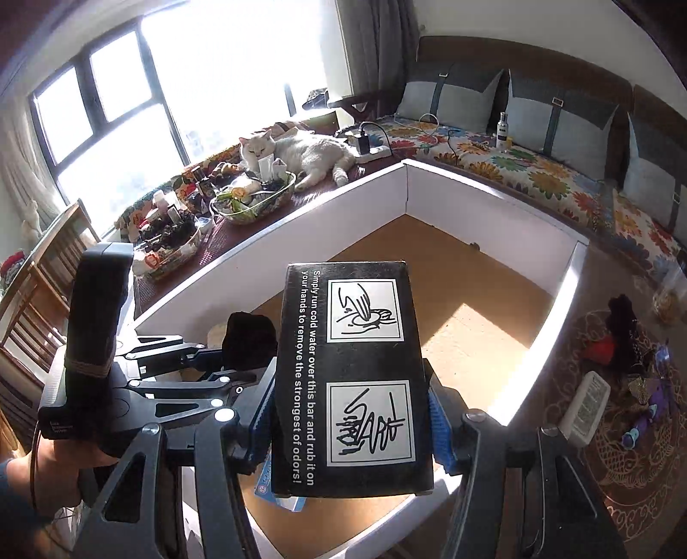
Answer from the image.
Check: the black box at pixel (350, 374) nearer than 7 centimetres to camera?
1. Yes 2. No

2

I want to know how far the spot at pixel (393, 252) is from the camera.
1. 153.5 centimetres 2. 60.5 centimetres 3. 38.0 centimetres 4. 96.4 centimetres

3

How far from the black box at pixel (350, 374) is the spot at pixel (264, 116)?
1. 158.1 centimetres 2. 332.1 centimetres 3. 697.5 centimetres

2

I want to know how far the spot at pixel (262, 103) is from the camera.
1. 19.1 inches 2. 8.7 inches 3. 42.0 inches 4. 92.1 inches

4

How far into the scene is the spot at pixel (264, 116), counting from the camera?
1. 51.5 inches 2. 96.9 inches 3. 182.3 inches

2

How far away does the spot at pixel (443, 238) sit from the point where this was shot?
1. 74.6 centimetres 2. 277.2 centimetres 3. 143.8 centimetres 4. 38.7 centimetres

4

